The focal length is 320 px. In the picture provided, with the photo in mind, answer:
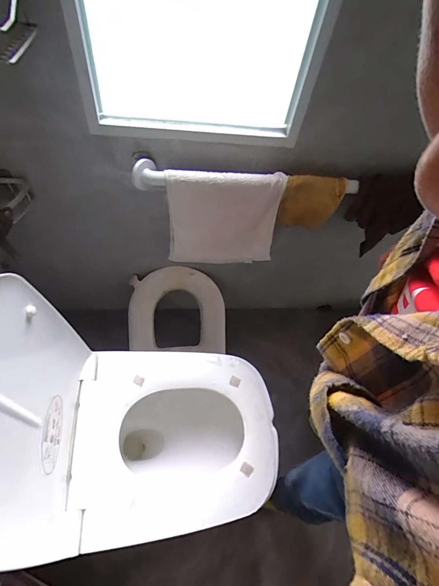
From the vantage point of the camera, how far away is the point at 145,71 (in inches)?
27.29

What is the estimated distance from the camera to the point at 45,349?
768mm

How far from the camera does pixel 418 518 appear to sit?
116 mm

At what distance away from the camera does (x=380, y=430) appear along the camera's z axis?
149mm

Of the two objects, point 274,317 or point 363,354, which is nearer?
point 363,354

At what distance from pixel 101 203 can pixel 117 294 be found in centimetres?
47.0

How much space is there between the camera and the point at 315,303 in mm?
1574

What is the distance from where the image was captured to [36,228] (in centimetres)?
102.9

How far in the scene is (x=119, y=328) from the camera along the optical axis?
1.438 meters

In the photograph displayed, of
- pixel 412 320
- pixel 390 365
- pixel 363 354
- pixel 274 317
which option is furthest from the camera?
pixel 274 317

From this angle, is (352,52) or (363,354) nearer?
(363,354)

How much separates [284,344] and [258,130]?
1019 millimetres

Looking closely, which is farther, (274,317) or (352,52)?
(274,317)

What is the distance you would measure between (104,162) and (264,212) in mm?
454

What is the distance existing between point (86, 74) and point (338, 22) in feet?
1.663

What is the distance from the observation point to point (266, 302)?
1.517 m

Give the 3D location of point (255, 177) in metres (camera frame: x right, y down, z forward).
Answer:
(0.095, -0.303, 0.848)

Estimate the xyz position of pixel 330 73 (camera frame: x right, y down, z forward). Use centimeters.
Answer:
(24.1, -47.5, 70.2)

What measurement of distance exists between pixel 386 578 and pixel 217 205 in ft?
2.785

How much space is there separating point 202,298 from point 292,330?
0.540 metres

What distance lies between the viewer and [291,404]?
52.22 inches

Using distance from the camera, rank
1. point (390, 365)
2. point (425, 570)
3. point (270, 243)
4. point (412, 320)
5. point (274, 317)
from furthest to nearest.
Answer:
1. point (274, 317)
2. point (270, 243)
3. point (390, 365)
4. point (412, 320)
5. point (425, 570)

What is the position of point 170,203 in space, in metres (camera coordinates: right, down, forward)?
(-0.130, -0.237, 0.857)
